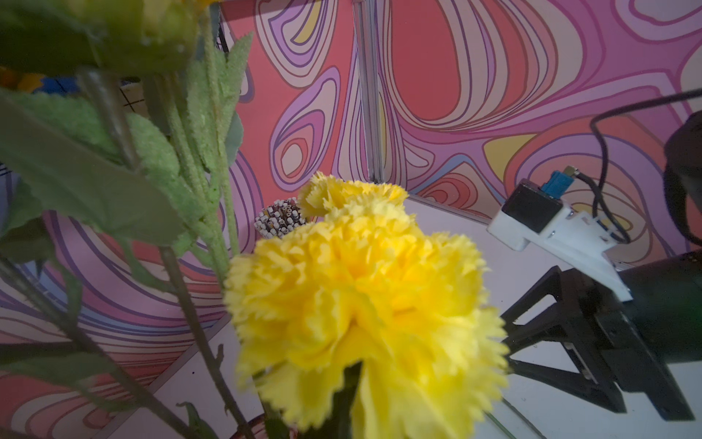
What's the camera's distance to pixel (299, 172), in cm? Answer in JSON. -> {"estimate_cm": 55.7}
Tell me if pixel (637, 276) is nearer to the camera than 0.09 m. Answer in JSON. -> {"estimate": false}
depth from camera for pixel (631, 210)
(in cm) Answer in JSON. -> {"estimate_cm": 43.9}
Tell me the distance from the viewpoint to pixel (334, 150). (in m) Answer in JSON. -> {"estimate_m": 0.619}
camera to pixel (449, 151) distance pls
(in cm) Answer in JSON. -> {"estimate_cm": 59.7}
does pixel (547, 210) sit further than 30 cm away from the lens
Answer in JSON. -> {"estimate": false}
